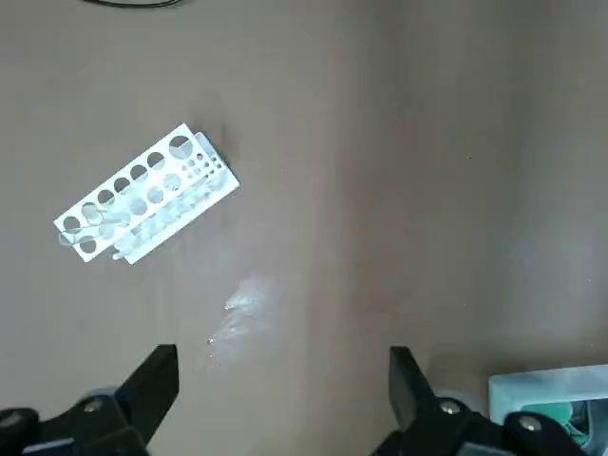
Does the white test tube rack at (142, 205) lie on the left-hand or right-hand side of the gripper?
left
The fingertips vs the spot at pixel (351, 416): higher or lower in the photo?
higher
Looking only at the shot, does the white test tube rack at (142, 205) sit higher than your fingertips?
yes
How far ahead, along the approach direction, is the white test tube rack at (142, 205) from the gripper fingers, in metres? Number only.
0.335
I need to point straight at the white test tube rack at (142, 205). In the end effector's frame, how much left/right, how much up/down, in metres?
left 0.214 and up 0.045
